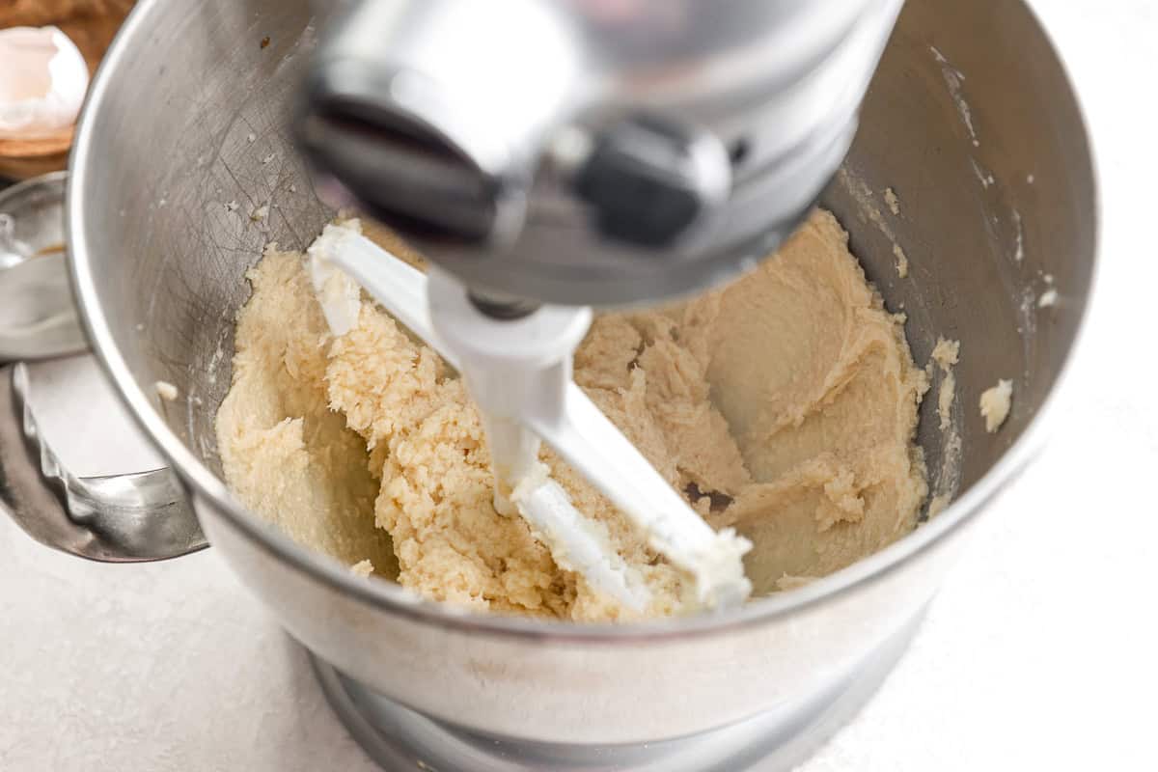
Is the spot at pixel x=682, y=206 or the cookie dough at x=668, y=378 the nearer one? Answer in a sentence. Out of the spot at pixel x=682, y=206 and the cookie dough at x=668, y=378, closest to the camera is the spot at pixel x=682, y=206.
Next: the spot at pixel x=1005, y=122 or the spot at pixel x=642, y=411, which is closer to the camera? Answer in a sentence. Comparing the spot at pixel x=1005, y=122 and the spot at pixel x=642, y=411, the smaller distance from the camera belongs to the spot at pixel x=1005, y=122.
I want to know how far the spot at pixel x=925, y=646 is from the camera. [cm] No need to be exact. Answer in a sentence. The estimated depth of the spot at pixel x=925, y=646 from the camera is 40 cm.
